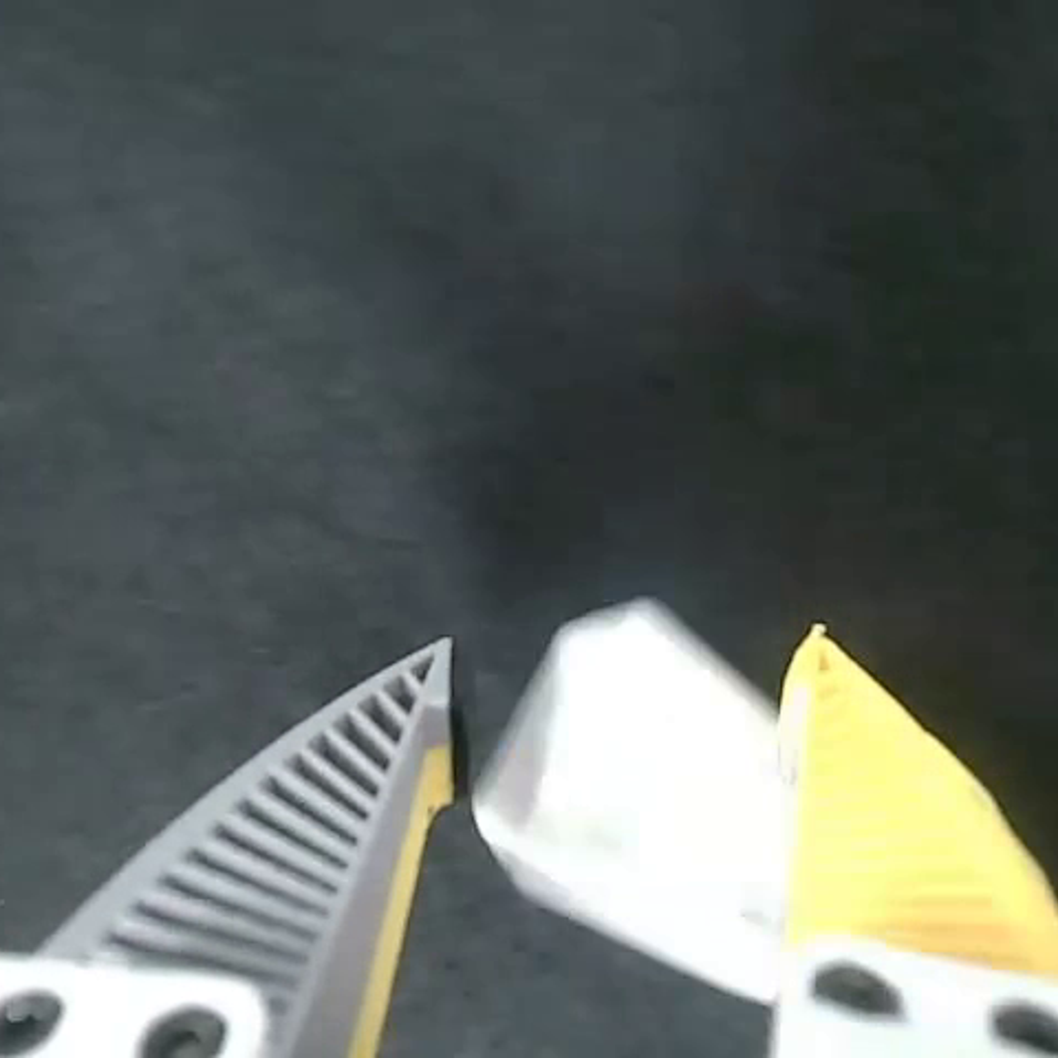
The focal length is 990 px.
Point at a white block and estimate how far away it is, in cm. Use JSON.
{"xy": [633, 818], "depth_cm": 14.1}
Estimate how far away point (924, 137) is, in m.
0.140
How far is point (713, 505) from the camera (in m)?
0.144
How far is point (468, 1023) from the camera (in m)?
0.150
